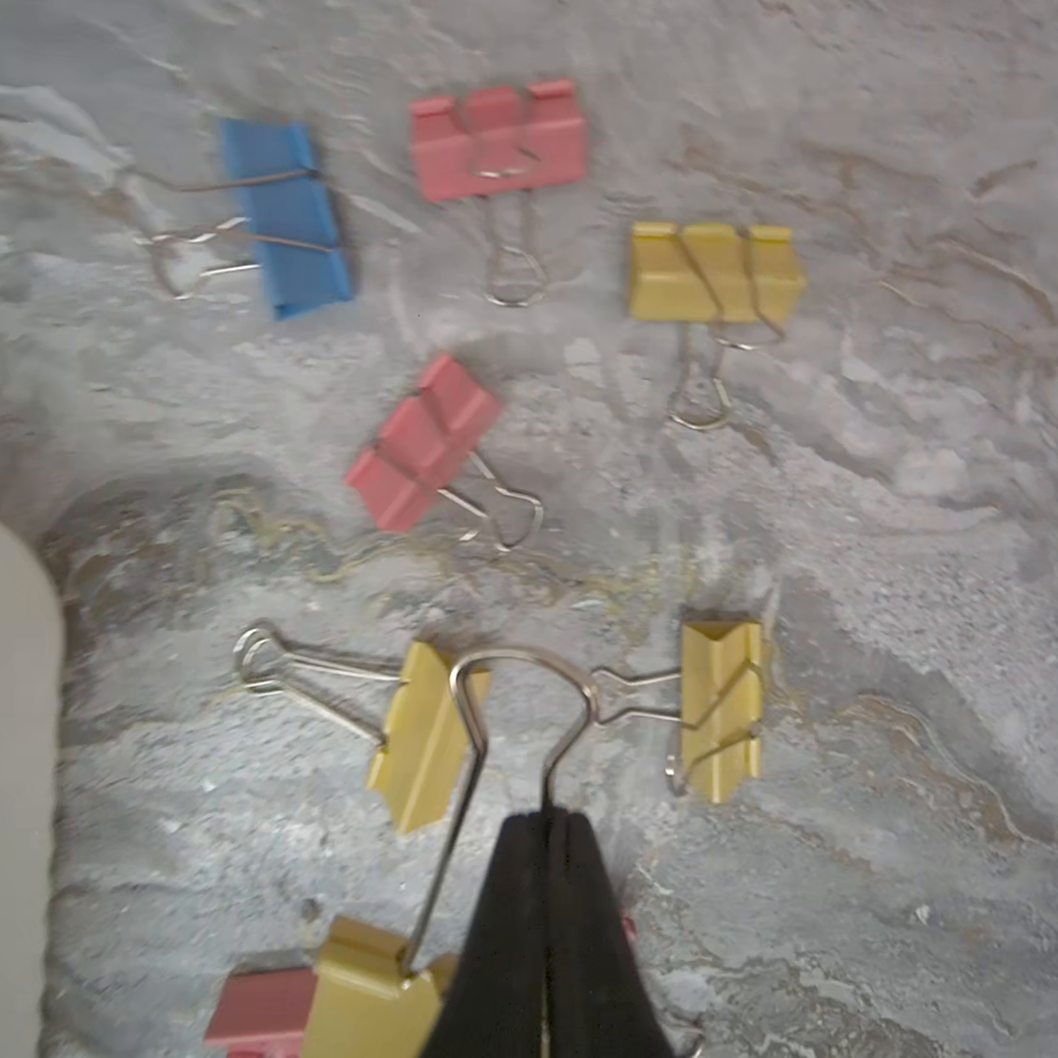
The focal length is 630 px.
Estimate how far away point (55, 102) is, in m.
0.195
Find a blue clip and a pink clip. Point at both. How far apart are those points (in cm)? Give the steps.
Blue clip: at (289, 215), depth ≈ 19.1 cm
Pink clip: at (502, 148), depth ≈ 18.7 cm
Offset in the image plane ≈ 6.7 cm
Depth offset = 19.1 - 18.7 = 0.4 cm
Total distance = √(offset in the image plane² + depth offset²) = √(6.7² + 0.4²) = 6.7 cm
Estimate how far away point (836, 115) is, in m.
0.205
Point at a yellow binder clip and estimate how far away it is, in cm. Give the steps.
Location: (714, 759)
Opposite edges: (611, 712), (761, 712)
Span in the image = 761 - 611 = 150 px
Physical span ≈ 5.0 cm
Distance = focal length · physical span / span in the image = 630 · 5.0 / 150 = 21.0 cm
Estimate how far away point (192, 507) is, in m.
0.208
